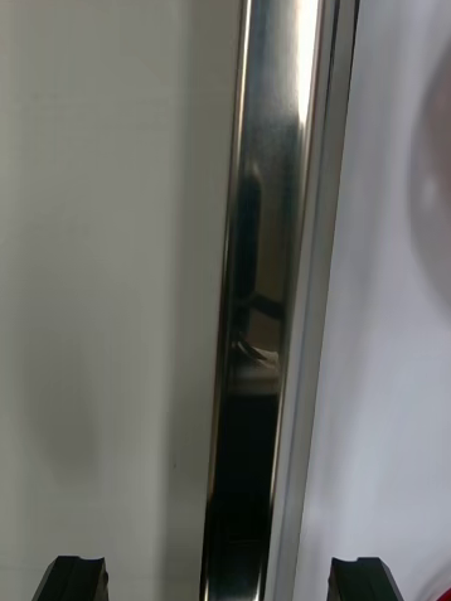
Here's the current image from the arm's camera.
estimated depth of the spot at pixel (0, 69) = 10.0cm
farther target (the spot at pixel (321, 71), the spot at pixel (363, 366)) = the spot at pixel (363, 366)
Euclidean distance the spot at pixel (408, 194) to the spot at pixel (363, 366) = 3.8cm
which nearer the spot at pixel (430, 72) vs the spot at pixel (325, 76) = the spot at pixel (325, 76)
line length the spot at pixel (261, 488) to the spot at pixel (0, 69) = 9.4cm
